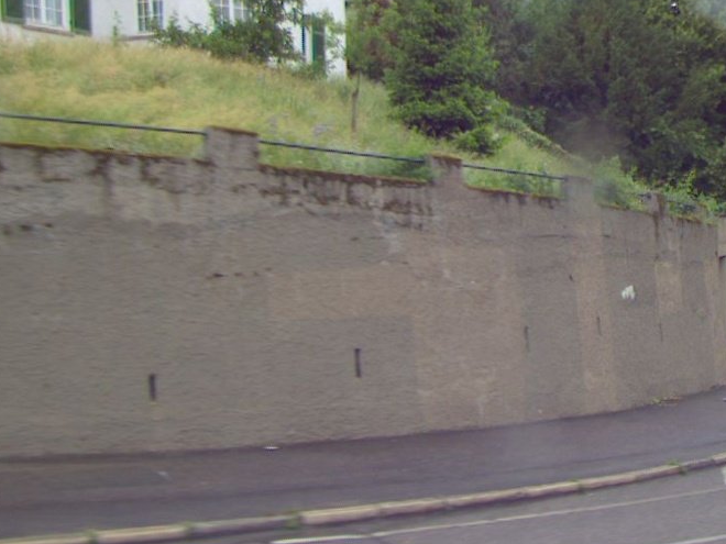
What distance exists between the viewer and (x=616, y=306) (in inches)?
647

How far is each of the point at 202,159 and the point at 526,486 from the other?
188 inches

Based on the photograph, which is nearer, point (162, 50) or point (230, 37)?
point (162, 50)

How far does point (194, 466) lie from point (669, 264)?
36.8 ft

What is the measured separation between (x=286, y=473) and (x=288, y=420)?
235cm

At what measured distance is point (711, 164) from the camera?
39.0 metres

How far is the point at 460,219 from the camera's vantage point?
1378 centimetres

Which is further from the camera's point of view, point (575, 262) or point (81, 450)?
point (575, 262)

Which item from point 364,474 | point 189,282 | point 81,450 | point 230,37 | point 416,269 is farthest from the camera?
point 230,37

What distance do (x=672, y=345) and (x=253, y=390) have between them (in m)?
9.21

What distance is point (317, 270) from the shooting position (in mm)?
12325

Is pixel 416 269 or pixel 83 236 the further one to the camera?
pixel 416 269

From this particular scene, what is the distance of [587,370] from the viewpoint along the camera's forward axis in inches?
612

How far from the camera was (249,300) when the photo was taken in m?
11.9

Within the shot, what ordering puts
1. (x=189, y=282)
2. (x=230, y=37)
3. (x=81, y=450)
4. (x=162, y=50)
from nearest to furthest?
(x=81, y=450) < (x=189, y=282) < (x=162, y=50) < (x=230, y=37)

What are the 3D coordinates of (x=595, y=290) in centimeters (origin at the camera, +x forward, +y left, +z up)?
(1596, -351, -27)

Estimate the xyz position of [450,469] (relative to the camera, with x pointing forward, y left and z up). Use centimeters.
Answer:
(986, -82, -174)

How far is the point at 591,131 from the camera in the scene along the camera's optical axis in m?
41.2

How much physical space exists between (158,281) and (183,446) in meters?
1.65

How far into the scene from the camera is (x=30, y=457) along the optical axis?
10.0 m

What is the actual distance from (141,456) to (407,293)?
411 centimetres

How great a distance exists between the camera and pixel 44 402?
10766 mm

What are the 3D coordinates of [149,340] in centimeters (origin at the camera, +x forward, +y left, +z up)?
(1125, 210, -66)
